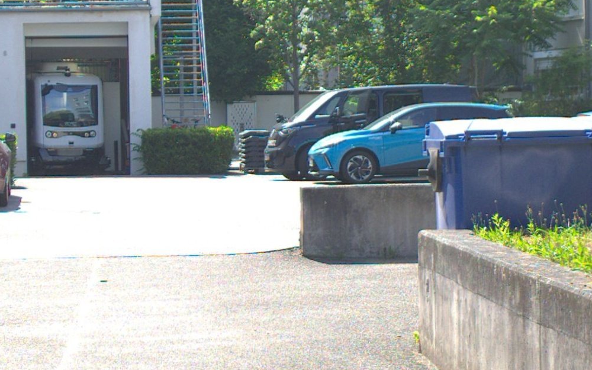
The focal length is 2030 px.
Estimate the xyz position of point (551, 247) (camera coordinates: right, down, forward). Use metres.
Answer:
(1.30, 0.32, 10.43)

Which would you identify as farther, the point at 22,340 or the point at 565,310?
the point at 22,340

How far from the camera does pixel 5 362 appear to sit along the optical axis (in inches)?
490

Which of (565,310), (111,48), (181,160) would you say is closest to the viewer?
(565,310)

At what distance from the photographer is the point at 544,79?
5184 centimetres

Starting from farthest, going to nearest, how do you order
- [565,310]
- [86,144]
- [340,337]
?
[86,144], [340,337], [565,310]

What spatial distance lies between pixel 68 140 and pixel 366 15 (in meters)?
10.6

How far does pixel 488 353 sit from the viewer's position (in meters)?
10.0

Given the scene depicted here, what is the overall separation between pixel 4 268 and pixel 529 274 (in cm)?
989

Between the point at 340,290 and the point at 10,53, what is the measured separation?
31.9 m

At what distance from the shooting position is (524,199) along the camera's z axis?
38.7ft

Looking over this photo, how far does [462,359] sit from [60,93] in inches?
1531

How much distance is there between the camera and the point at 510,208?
1180 cm

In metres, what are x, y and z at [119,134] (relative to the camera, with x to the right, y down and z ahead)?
(-4.29, -1.22, 49.20)

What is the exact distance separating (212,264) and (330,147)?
21055 millimetres

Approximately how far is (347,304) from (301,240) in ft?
24.6

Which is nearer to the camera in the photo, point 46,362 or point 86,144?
point 46,362

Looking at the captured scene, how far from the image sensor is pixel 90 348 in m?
13.1

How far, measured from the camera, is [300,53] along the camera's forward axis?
54511 mm

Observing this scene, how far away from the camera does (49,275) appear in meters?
18.0

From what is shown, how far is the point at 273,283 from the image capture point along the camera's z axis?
1697cm

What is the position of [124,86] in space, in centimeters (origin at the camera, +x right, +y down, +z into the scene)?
(-441, -251, 5191)

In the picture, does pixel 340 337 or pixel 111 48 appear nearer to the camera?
pixel 340 337
